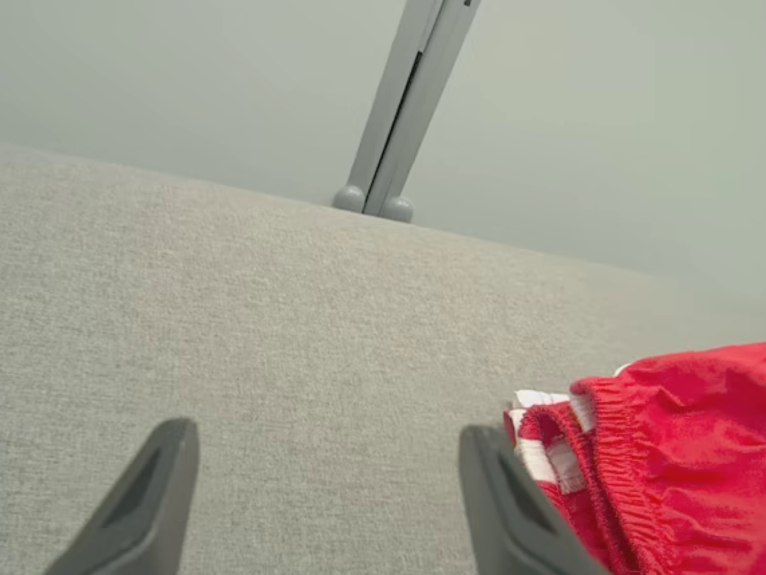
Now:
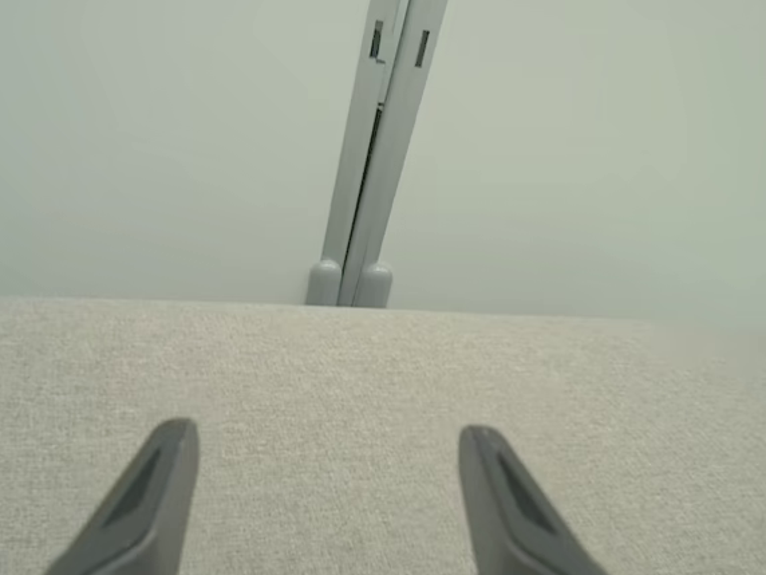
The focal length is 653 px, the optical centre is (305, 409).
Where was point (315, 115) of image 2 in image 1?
[361, 39]
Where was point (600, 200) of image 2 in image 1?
[621, 165]
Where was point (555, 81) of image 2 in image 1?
[595, 38]
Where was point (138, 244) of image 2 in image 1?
[175, 143]
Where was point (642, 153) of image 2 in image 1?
[668, 124]
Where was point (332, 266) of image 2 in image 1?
[357, 192]
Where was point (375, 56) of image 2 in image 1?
out of view
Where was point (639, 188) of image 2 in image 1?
[660, 158]
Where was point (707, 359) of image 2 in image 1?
[691, 308]
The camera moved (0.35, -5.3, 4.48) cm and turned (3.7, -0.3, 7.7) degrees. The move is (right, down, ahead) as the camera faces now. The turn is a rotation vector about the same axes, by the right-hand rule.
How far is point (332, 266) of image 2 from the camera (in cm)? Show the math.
Same point in image 1: (357, 192)
Lens distortion: small
Corrected for the turn = (357, 192) rotated by (-3.7, 0.3, -7.7) degrees = (333, 233)
Disparity in y = 233 − 266 = -33 px
Pixels from centre = 233 − 409 = -176 px
Depth = (focal length × move down − pixels from centre × move ahead) ÷ disparity = (653 × (-5.3) − (-176) × 4.48) ÷ (-33) = (-3460.9 − (-788.48)) ÷ (-33) = -2672.42 ÷ (-33) = 81.0 cm
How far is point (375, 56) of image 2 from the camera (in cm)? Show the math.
Same point in image 1: out of view, so can't triangulate
Depth ≈ 66.9 cm
